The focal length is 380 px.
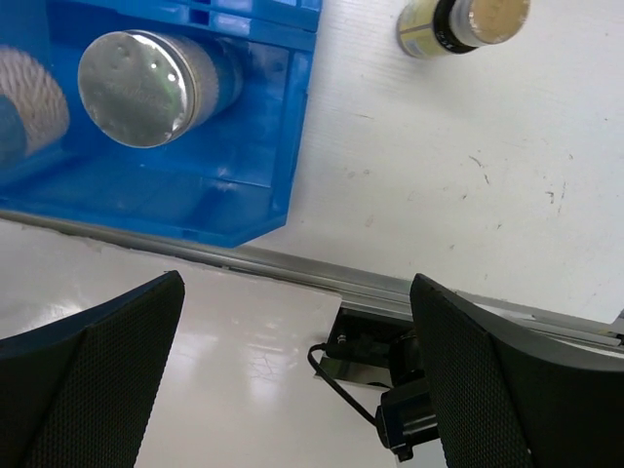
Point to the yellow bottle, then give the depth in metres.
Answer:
(429, 27), 0.229 metres

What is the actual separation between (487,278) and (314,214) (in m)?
0.204

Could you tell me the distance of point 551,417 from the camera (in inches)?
2.46

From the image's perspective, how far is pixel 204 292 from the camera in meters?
0.430

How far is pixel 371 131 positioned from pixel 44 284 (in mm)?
399

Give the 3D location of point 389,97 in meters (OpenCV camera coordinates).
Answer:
(0.068, -0.125, 0.337)

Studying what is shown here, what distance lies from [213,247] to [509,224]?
310 millimetres

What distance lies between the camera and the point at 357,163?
0.364 meters

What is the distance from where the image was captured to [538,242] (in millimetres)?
395

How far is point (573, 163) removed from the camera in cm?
35.7

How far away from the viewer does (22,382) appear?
0.069m

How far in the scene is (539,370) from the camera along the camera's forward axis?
0.216 ft

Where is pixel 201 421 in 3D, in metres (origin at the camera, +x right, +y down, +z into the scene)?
(-0.155, 0.254, 0.530)

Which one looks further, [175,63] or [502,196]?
[502,196]

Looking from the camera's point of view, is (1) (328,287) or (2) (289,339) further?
(2) (289,339)

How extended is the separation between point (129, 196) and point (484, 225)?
1.096 ft

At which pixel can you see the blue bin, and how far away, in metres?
(244,185), 0.366 metres

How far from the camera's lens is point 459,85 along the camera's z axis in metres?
0.330

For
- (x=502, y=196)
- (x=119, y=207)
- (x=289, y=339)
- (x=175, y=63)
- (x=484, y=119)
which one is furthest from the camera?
(x=289, y=339)
